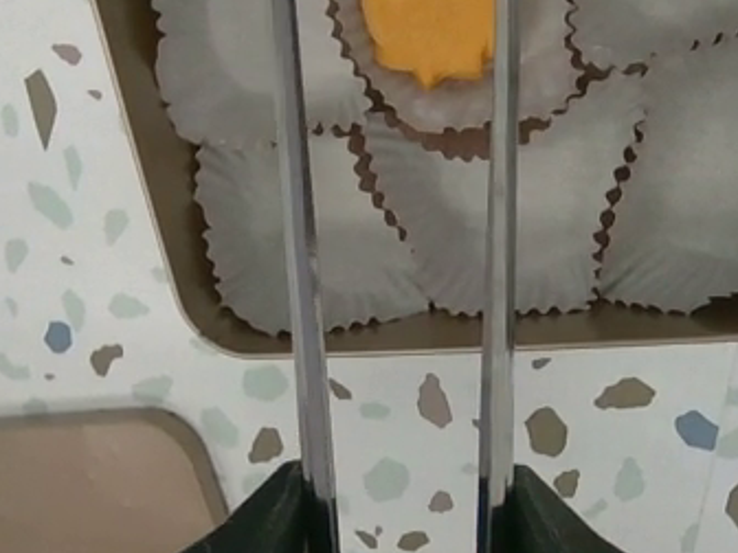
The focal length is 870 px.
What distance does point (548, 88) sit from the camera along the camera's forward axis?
0.23m

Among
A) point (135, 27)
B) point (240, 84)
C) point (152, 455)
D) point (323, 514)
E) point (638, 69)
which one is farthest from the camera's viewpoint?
point (152, 455)

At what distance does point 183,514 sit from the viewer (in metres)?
0.36

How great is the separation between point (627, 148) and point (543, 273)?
0.04 meters

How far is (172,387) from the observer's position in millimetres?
340

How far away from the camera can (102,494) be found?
1.221 feet

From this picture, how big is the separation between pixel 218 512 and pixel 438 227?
0.17 meters

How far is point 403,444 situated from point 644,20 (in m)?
0.17

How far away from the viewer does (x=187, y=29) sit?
26.4 centimetres

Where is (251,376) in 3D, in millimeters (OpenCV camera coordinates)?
(-44, 38, 326)

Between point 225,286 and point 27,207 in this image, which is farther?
point 27,207

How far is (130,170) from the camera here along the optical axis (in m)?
0.32

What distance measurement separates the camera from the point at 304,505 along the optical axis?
12.2 cm

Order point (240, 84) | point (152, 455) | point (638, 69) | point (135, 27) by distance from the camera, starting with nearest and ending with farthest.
point (638, 69) < point (135, 27) < point (240, 84) < point (152, 455)

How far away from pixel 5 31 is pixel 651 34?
0.22 meters

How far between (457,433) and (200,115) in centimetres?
13.6

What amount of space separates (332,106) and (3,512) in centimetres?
26.7

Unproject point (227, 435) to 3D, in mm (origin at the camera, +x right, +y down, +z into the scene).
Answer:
(-56, 63, 339)

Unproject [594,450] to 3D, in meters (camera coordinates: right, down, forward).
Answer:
(0.077, 0.060, 0.287)

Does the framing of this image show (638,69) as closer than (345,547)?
Yes

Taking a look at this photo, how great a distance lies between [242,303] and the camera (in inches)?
11.21

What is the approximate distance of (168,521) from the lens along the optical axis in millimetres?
364
